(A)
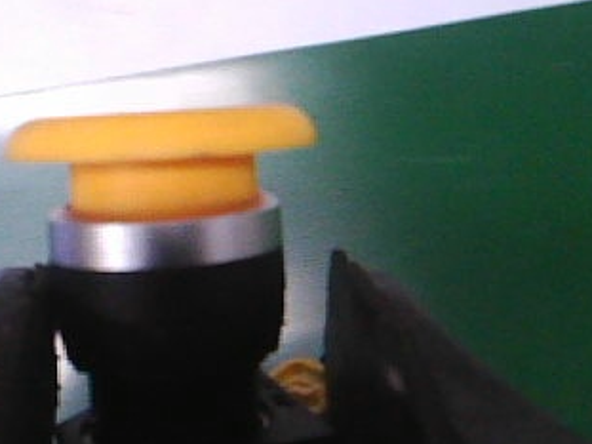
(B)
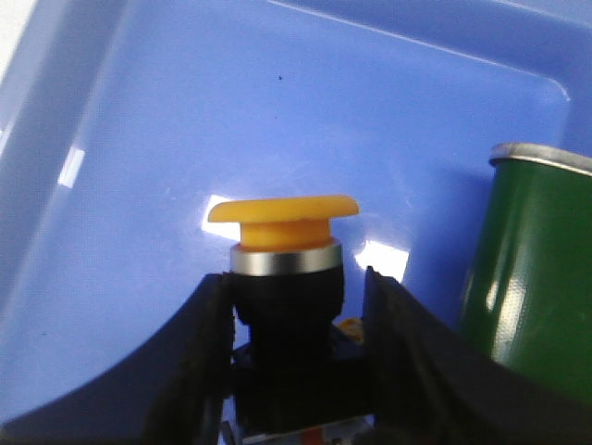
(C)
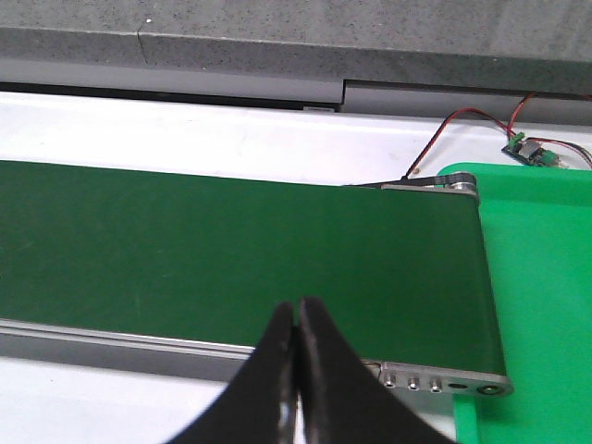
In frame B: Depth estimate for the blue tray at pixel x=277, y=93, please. Around 22.3 centimeters
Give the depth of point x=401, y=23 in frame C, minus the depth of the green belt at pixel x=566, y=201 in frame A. 24.6 centimeters
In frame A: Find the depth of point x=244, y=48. Around 31.8 centimeters
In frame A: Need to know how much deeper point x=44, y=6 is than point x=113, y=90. Around 6.6 centimeters
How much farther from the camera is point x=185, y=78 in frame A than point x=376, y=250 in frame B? 3.6 centimeters
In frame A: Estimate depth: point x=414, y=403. Around 9.5 centimeters
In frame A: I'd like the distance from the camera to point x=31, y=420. Around 10.5 centimeters
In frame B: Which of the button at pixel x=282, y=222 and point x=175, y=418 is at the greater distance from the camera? The button at pixel x=282, y=222
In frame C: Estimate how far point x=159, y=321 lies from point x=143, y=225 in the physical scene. Around 8.5 centimeters
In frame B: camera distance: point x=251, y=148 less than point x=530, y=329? No
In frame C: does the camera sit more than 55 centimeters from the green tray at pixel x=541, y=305 No
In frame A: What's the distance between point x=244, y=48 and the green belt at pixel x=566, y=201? Around 11.9 centimeters
